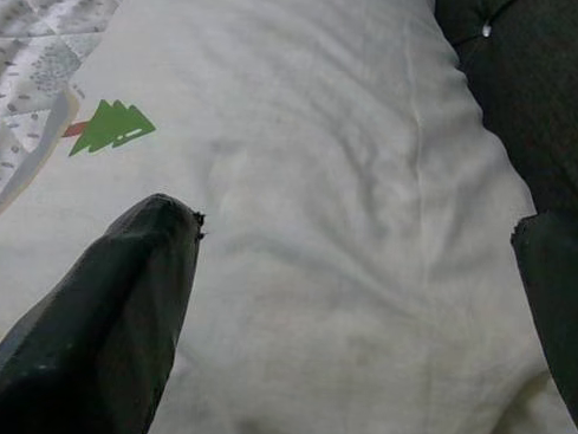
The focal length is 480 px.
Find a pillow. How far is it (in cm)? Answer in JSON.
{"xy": [271, 82], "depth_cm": 26.7}
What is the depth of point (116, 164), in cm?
23.3
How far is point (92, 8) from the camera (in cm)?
52.6
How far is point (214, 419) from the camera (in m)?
0.199
